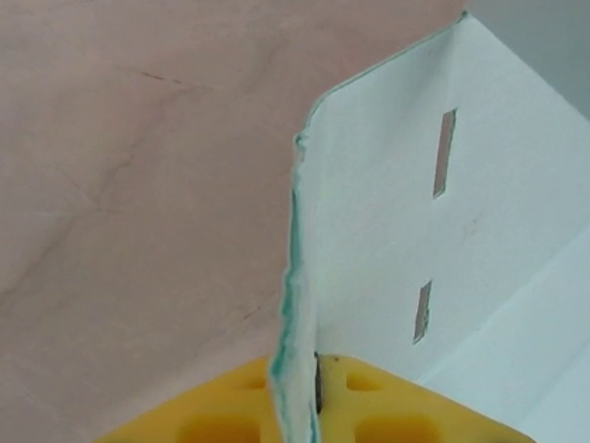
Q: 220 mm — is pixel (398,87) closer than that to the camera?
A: Yes
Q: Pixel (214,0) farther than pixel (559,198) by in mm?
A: 107 mm
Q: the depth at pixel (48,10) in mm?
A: 249 mm
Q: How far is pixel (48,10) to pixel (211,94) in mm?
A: 84 mm
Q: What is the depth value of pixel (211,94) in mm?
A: 251 mm
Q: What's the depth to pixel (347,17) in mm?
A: 291 mm
